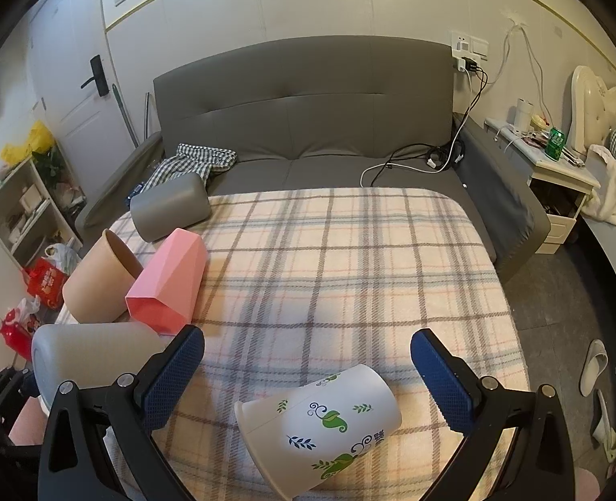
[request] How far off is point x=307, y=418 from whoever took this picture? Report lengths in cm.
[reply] 10.2 centimetres.
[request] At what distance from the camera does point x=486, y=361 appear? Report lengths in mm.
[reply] 156 millimetres.
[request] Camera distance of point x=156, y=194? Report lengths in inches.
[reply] 10.7 inches.
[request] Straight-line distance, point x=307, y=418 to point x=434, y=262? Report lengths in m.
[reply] 0.201 metres.
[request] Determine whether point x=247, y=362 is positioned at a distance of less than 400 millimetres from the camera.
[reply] Yes.
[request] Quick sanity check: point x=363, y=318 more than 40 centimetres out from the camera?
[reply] No.
